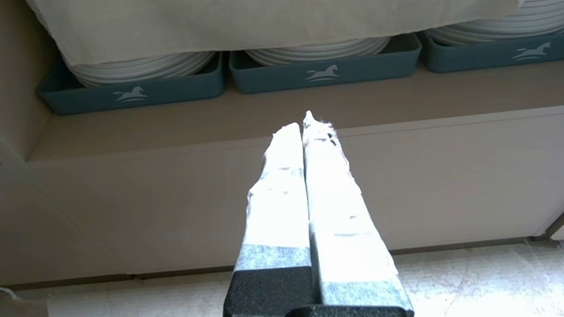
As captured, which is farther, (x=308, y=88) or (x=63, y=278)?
(x=63, y=278)

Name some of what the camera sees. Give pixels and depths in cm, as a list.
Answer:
- trays [326, 71]: 45.0 cm

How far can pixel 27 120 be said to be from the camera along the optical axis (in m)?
0.435

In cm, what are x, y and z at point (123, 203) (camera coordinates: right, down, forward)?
(-23.0, 6.6, 49.5)

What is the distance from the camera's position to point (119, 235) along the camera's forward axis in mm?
562

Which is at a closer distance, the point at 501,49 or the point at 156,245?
the point at 501,49

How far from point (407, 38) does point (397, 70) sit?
0.043 m

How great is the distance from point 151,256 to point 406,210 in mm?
452

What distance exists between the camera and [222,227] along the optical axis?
1.852 feet

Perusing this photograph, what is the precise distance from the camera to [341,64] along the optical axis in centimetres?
44.5

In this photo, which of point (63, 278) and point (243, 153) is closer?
point (243, 153)

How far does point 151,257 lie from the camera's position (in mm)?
625

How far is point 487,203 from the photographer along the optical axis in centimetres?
57.8

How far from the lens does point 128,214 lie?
1.699ft

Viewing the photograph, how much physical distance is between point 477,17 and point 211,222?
18.11 inches

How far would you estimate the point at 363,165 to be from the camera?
1.547 feet

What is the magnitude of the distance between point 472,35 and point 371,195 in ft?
0.837

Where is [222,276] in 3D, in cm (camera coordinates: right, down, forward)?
(-12.1, 24.1, 70.3)
